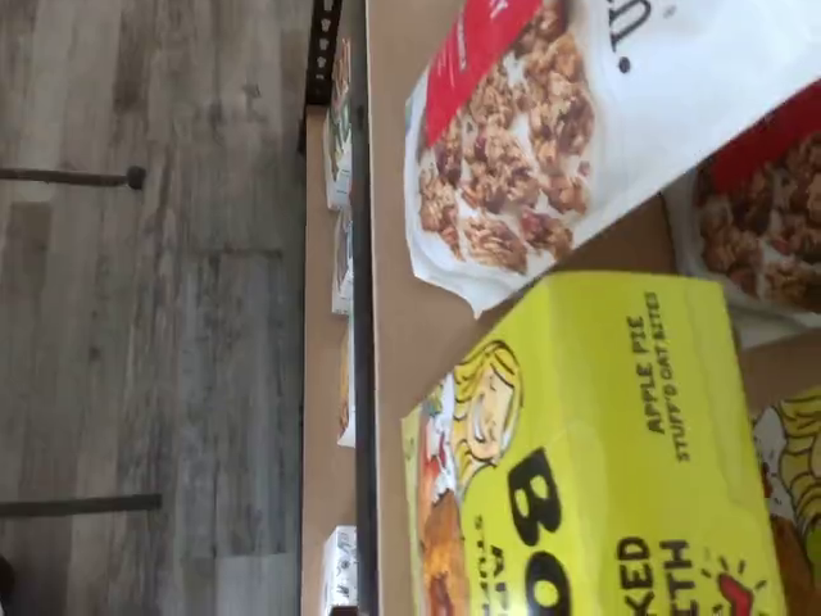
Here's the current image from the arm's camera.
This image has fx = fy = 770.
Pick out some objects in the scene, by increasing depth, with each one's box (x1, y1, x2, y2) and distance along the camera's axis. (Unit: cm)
yellow snack box: [403, 273, 785, 616]; 17.0 cm
white granola bag: [404, 0, 821, 313]; 25.3 cm
white granola bag: [664, 81, 821, 346]; 32.5 cm
small white box: [321, 526, 358, 616]; 75.2 cm
small white box: [332, 208, 354, 314]; 94.6 cm
small white box: [323, 38, 351, 209]; 97.3 cm

